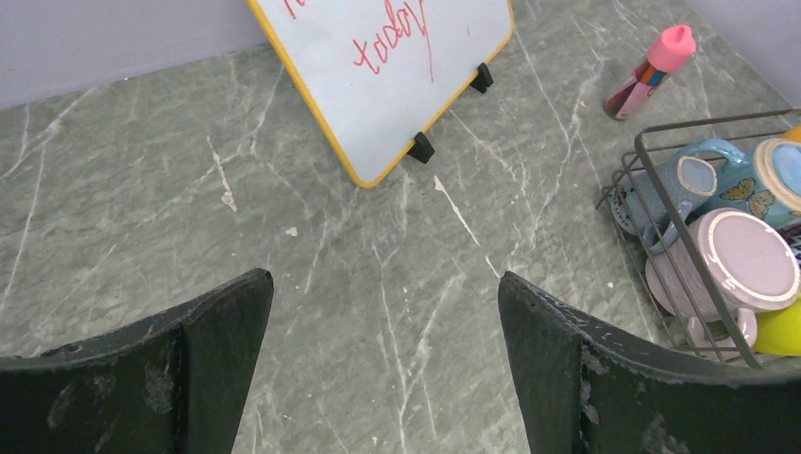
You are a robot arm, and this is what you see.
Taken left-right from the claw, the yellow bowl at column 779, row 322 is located 0.360 m right.
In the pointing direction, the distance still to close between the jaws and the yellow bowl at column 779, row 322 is 0.094 m.
